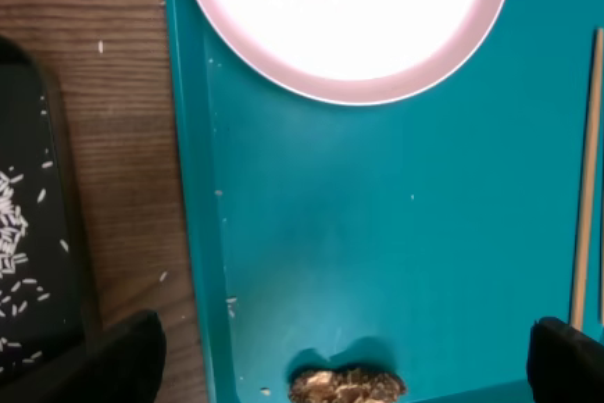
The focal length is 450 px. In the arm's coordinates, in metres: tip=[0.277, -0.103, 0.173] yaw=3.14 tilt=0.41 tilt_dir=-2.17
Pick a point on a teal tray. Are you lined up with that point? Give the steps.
Teal tray: at (382, 216)
Where the gripper would land: (274, 196)
Offset right in the picture ~ 0.067 m
Offset up in the picture ~ -0.014 m
Picture right, in the arm's axes = (cos(yaw), sin(yaw)) = (cos(3.14), sin(3.14)) = (-1.000, 0.002)
Picture up, in the arm's axes = (-sin(yaw), cos(yaw)) = (-0.002, -1.000)
Move = offset right * picture right + offset up * picture up = 0.067 * (-1.000, 0.002) + (-0.014) * (-0.002, -1.000) = (-0.067, 0.014) m
Target = tip + move = (0.277, -0.103) + (-0.067, 0.014) = (0.210, -0.089) m
Distance to move = sqrt((-0.067)**2 + 0.014**2) = 0.068 m
Lined up (within 0.02 m)? 0.068 >= 0.02, so no
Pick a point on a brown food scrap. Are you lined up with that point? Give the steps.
Brown food scrap: at (354, 393)
Where the gripper would land: (274, 196)
Offset right in the picture ~ 0.045 m
Offset up in the picture ~ -0.120 m
Picture right, in the arm's axes = (cos(yaw), sin(yaw)) = (cos(3.14), sin(3.14)) = (-1.000, 0.002)
Picture up, in the arm's axes = (-sin(yaw), cos(yaw)) = (-0.002, -1.000)
Move = offset right * picture right + offset up * picture up = 0.045 * (-1.000, 0.002) + (-0.120) * (-0.002, -1.000) = (-0.045, 0.120) m
Target = tip + move = (0.277, -0.103) + (-0.045, 0.120) = (0.232, 0.017) m
Distance to move = sqrt((-0.045)**2 + 0.120**2) = 0.128 m
Lined up (within 0.02 m)? 0.128 >= 0.02, so no
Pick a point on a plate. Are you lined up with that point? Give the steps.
Plate: at (351, 6)
Where the gripper would land: (274, 196)
Offset right in the picture ~ 0.044 m
Offset up in the picture ~ 0.111 m
Picture right, in the arm's axes = (cos(yaw), sin(yaw)) = (cos(3.14), sin(3.14)) = (-1.000, 0.002)
Picture up, in the arm's axes = (-sin(yaw), cos(yaw)) = (-0.002, -1.000)
Move = offset right * picture right + offset up * picture up = 0.044 * (-1.000, 0.002) + 0.111 * (-0.002, -1.000) = (-0.044, -0.111) m
Target = tip + move = (0.277, -0.103) + (-0.044, -0.111) = (0.233, -0.214) m
Distance to move = sqrt((-0.044)**2 + (-0.111)**2) = 0.119 m
Lined up (within 0.02 m)? 0.119 >= 0.02, so no
